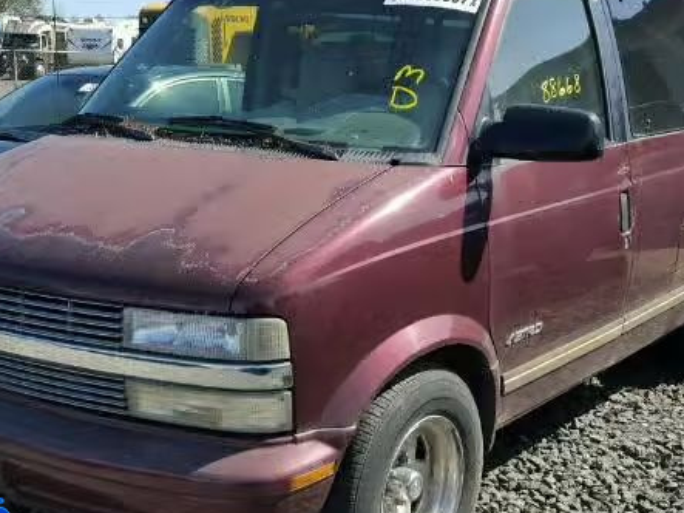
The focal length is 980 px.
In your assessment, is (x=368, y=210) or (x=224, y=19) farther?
(x=224, y=19)

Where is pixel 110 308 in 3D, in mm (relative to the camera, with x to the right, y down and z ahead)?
(-628, 140, 2647)

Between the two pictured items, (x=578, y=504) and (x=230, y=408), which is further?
(x=578, y=504)

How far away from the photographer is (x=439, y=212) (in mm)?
3056

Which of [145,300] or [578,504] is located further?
[578,504]

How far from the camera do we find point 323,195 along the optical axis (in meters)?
2.90

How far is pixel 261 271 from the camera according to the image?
2581mm

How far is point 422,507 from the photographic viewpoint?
3.22 meters

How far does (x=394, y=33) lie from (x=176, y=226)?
1.22 m

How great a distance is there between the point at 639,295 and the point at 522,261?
109 centimetres

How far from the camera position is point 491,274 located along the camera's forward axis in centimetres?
327

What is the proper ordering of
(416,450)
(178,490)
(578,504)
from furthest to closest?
(578,504) → (416,450) → (178,490)

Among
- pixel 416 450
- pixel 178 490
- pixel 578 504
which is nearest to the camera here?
pixel 178 490

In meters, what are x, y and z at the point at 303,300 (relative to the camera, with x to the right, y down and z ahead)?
(-0.10, 0.12, 2.59)

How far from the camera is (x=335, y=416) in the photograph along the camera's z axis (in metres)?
2.68

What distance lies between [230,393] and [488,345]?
3.46ft

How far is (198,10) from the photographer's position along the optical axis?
4.31m

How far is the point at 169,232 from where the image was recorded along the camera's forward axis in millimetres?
2794

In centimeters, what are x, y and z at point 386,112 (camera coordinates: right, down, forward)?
(15, -50, 339)

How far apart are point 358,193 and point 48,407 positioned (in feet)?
3.57

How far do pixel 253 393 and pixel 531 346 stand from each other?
4.44 feet

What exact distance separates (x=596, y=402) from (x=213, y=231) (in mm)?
2849

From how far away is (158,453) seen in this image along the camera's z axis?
2.59 meters
